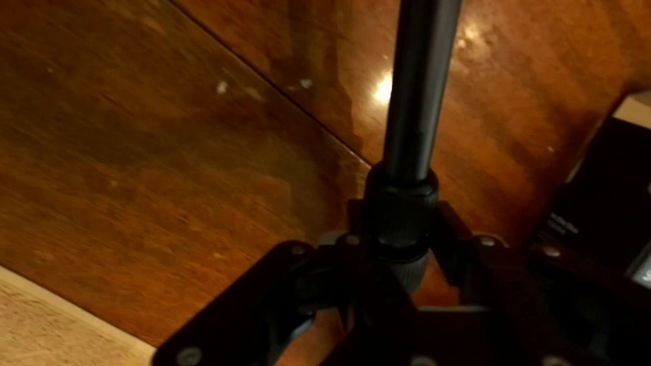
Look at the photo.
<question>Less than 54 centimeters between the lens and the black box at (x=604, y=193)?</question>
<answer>yes</answer>
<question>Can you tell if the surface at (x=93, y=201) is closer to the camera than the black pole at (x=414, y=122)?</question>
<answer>no</answer>
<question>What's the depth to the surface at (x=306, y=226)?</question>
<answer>22.1 centimeters</answer>
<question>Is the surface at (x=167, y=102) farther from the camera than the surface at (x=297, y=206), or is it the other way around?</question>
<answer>the surface at (x=297, y=206)</answer>
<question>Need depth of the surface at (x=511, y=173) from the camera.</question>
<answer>23.7 centimeters</answer>
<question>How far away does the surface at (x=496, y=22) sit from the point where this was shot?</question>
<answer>19.1 centimeters</answer>
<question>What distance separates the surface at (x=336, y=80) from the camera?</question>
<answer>18.5 centimeters</answer>
